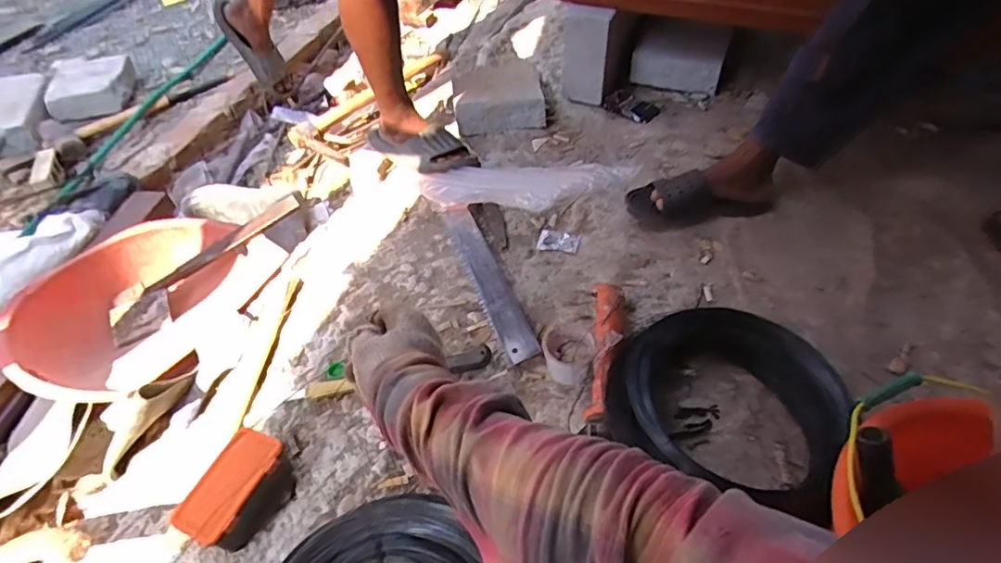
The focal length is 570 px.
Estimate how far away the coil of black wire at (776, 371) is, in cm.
80.3
